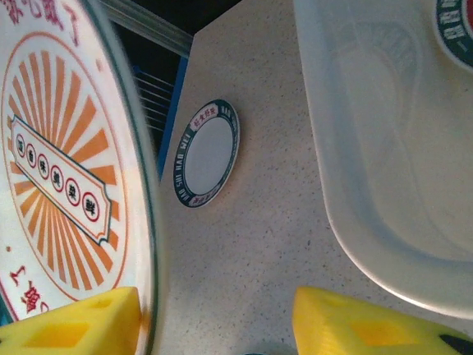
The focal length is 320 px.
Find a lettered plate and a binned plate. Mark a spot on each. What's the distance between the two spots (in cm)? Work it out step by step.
Lettered plate: pixel (208, 143), depth ≈ 53.5 cm
Binned plate: pixel (56, 149), depth ≈ 12.5 cm
Difference in the image plane ≈ 7.7 cm
Depth difference = 53.5 - 12.5 = 41.0 cm
Total distance = √(difference in the image plane² + depth difference²) = √(7.7² + 41.0²) = 41.7 cm
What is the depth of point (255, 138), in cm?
44.8
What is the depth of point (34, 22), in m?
0.11
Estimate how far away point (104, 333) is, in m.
0.07
